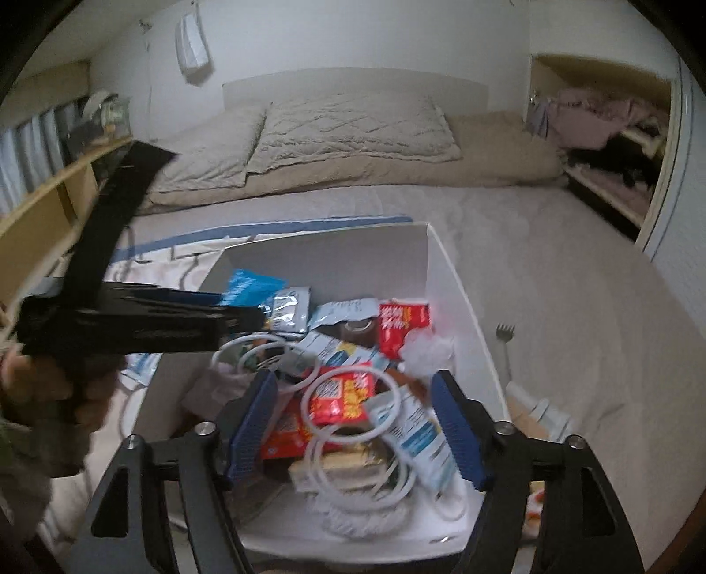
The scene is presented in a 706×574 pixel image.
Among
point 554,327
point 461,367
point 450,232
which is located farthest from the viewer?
point 450,232

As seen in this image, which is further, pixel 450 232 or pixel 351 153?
pixel 351 153

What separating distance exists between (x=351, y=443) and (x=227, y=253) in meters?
0.272

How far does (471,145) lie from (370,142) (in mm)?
365

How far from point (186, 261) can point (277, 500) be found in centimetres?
46.0

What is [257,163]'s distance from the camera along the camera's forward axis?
2.404 ft

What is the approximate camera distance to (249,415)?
0.272ft

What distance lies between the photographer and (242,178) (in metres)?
0.727

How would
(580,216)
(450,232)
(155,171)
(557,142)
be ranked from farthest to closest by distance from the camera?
(557,142)
(580,216)
(450,232)
(155,171)

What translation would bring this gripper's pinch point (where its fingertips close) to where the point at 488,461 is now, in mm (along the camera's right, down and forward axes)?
(37, 9, -67)

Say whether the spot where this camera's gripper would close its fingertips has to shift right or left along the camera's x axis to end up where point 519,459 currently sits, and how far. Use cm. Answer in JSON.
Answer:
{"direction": "right", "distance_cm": 4.6}

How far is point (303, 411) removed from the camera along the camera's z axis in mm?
209

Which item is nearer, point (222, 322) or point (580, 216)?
point (222, 322)

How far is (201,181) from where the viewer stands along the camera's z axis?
720 mm

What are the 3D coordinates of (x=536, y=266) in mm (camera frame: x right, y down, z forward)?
(364, -75, 455)

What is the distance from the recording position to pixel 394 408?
20.0 cm

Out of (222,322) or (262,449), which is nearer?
(222,322)

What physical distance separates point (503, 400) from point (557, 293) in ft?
1.282

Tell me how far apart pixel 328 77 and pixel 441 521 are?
1283 millimetres

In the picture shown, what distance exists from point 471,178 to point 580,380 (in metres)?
0.691

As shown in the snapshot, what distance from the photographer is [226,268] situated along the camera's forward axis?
32.0 centimetres

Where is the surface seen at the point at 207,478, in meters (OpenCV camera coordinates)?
(-0.038, 0.046, 0.052)

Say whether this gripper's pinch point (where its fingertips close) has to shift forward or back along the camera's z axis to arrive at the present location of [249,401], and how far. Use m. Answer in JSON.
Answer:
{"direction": "back", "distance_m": 0.040}

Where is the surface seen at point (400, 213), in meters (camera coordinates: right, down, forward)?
(0.108, -0.213, 0.614)

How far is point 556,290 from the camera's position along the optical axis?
0.404m

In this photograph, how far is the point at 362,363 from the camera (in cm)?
25.5

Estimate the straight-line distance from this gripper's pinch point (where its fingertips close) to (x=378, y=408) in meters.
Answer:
0.087
